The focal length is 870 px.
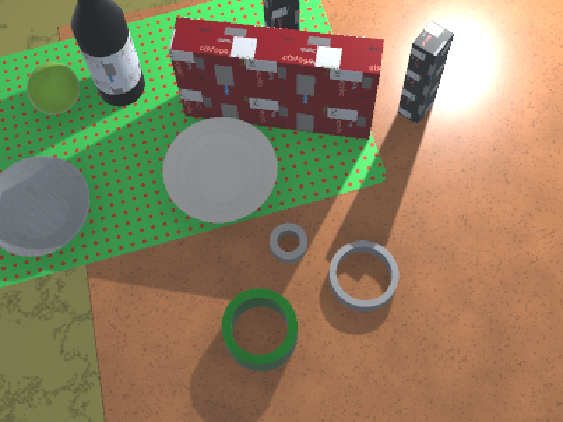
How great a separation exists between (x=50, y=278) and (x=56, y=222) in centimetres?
91.2

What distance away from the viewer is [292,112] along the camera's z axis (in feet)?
4.179

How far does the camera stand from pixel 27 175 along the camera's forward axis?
1297 mm

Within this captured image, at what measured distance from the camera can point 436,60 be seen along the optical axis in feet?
3.809

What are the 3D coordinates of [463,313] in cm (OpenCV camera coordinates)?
(24.5, 13.8, 122.6)

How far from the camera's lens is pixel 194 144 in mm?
1312

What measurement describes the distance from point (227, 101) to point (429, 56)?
0.993 feet

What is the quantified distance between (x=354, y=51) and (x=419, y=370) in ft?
1.421

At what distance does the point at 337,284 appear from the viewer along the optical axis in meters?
1.218

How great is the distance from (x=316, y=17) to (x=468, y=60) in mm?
249

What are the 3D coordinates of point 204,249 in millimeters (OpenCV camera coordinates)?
(-111, 55, 1264)

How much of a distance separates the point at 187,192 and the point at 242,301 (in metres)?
0.198

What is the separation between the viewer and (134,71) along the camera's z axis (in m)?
1.291

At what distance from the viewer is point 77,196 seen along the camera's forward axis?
1282mm

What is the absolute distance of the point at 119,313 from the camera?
4.041 feet

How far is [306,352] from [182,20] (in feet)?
1.585

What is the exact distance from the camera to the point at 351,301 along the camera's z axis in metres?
1.209

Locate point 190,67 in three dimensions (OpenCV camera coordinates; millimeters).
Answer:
(-125, -198, 1193)
